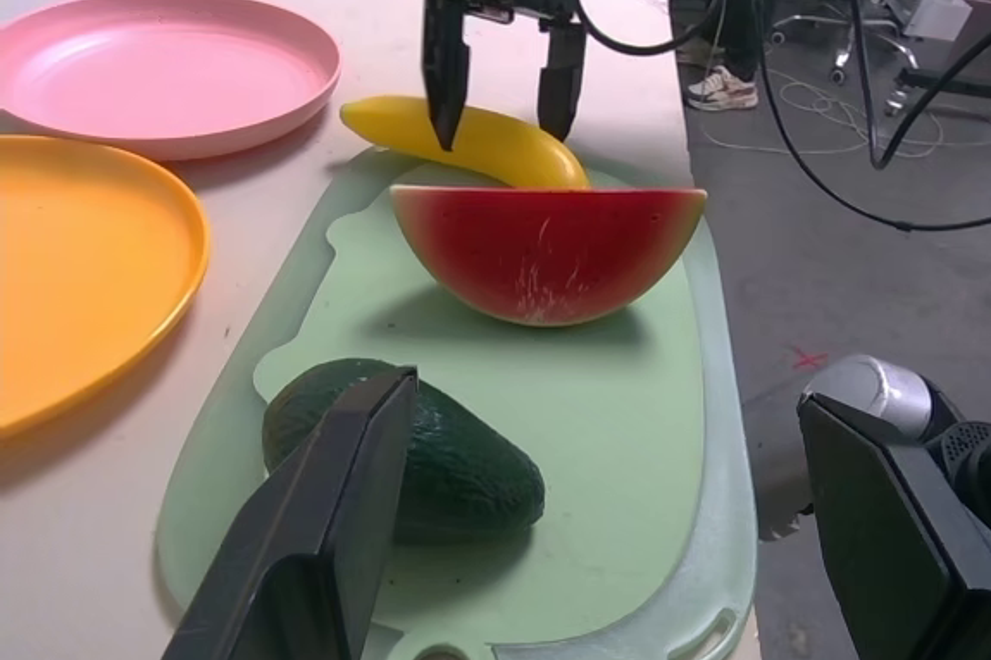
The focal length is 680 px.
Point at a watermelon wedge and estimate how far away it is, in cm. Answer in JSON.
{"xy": [535, 257], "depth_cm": 28.2}
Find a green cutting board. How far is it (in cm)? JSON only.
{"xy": [604, 398], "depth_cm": 29.1}
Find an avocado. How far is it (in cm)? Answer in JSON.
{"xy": [473, 486], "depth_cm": 20.8}
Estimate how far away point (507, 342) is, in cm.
30.9
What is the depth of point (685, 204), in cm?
28.9
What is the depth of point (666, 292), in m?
0.346
